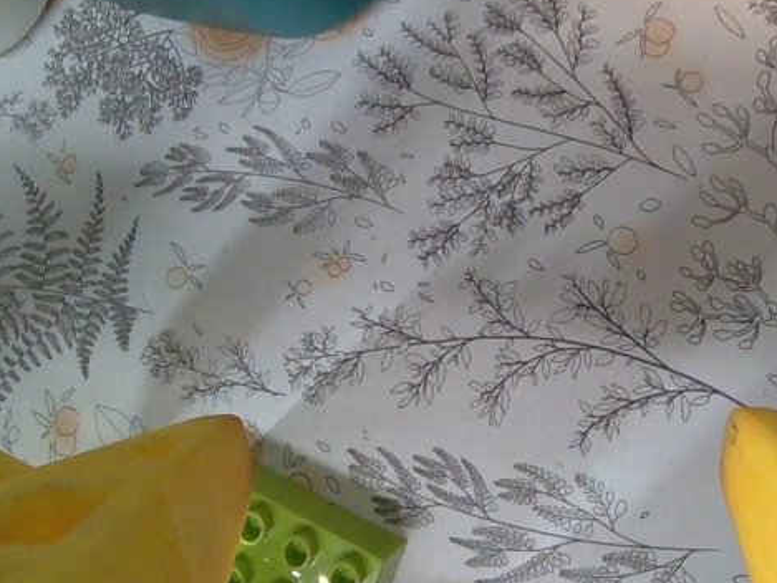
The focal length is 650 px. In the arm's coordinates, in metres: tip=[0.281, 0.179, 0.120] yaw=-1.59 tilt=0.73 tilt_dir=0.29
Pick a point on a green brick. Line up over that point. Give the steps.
Green brick: at (299, 547)
Spot straight below the gripper: (577, 404)
Gap right in the image ≈ -0.079 m
Gap up in the image ≈ -0.039 m
Image right, in the arm's axes = (cos(yaw), sin(yaw)) = (cos(-1.59), sin(-1.59)) = (-0.019, -1.000)
Image up, in the arm's axes = (-sin(yaw), cos(yaw)) = (1.000, -0.019)
Move = gap right × image right + gap up × image up = -0.079 × (-0.019, -1.000) + (-0.039) × (1.000, -0.019) = (-0.037, 0.080) m
New position = tip + move = (0.281, 0.179) + (-0.037, 0.080) = (0.244, 0.259) m
Length of the move = √((-0.037)² + 0.080²) = 0.088 m
Lined up to begin with (within 0.02 m)? 0.088 ≥ 0.02, so no
